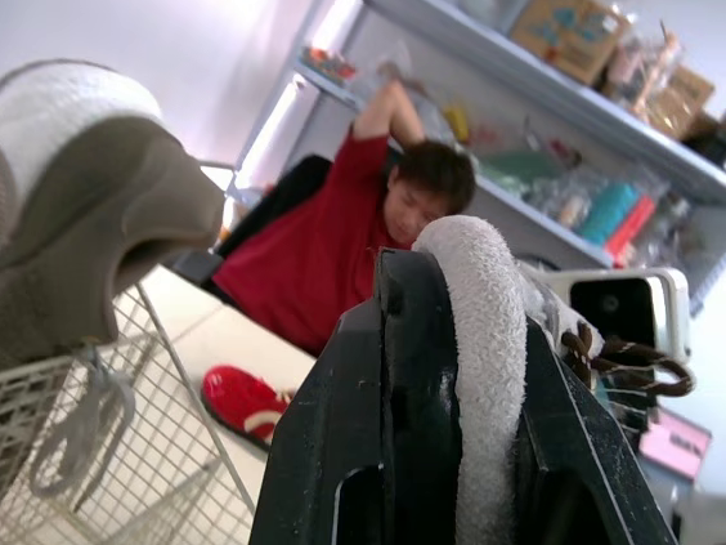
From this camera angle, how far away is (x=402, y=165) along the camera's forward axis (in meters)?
1.11

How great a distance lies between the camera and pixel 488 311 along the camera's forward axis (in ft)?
0.22

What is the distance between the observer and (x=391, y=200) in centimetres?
113.9

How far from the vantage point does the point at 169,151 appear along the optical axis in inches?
9.09

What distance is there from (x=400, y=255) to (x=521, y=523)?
4.3 centimetres

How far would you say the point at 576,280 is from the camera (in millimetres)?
227

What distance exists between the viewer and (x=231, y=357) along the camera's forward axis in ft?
2.08

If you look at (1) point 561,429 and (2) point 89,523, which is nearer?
(1) point 561,429

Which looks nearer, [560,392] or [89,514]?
[560,392]

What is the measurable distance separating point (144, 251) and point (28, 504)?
0.20 metres

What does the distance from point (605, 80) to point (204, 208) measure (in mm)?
1419

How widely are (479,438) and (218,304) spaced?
70.7 cm

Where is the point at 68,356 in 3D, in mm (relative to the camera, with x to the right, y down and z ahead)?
(-135, 38, 236)

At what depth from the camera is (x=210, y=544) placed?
0.37 metres

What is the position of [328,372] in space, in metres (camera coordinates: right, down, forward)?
(-0.005, 0.014, 0.070)

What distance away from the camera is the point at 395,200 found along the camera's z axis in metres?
1.12

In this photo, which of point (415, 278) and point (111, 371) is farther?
point (111, 371)

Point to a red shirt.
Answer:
(339, 235)
